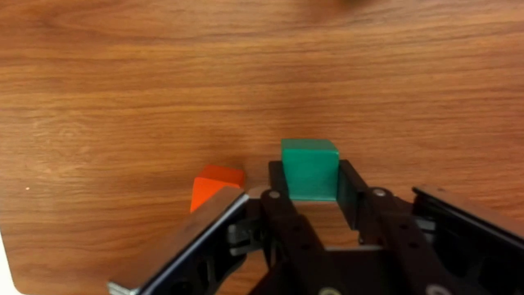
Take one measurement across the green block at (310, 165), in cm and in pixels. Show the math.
True span ≈ 3.7 cm
Endpoints: (310, 139), (310, 200)
Span in the image = 200 - 139 = 61 px
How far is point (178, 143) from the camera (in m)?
0.219
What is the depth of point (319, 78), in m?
0.200
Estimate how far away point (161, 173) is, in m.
0.226
